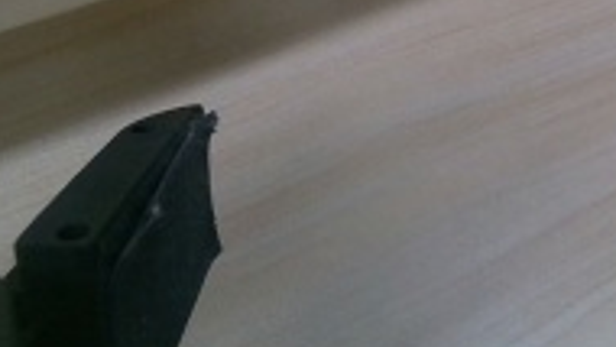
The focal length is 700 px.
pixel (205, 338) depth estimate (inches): 6.3
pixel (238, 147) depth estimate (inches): 6.3
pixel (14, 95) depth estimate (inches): 5.8
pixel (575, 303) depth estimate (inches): 7.3
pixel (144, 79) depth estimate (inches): 6.0
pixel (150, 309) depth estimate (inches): 3.2
